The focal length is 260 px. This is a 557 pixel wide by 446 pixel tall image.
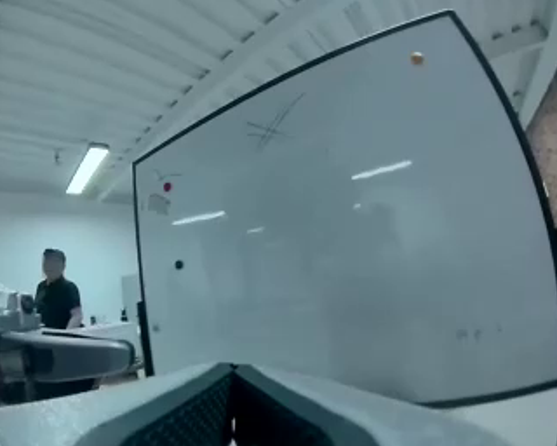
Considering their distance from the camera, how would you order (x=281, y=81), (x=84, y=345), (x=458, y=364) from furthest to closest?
(x=281, y=81), (x=458, y=364), (x=84, y=345)

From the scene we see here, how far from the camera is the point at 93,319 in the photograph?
2.96 m

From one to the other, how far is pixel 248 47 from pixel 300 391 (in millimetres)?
2231

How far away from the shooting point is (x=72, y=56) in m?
1.39

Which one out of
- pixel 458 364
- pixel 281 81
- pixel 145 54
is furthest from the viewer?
pixel 145 54

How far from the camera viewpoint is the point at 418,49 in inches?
22.10

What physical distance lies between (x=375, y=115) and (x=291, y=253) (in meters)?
0.39

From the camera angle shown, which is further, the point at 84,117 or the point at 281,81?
the point at 84,117

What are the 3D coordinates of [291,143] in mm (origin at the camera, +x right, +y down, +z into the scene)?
(37, -207, 681)

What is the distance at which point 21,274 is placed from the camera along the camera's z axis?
236.1cm

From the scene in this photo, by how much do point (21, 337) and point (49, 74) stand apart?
7.853 ft

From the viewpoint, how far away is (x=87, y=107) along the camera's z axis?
193.4cm

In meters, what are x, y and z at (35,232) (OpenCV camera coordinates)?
(-3.232, 0.106, 2.634)

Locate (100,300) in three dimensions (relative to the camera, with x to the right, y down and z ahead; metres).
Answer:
(-2.538, 1.124, 3.148)

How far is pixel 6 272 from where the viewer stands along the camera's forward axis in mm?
2195

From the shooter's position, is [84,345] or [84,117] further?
[84,117]

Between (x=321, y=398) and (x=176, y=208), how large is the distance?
0.84 meters

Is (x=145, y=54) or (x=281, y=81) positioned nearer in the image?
(x=281, y=81)

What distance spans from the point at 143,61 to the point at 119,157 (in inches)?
63.48

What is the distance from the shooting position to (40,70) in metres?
1.36

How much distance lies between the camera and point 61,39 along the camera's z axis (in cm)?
122.3

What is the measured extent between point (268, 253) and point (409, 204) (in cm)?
35.0

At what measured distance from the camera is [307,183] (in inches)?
25.62
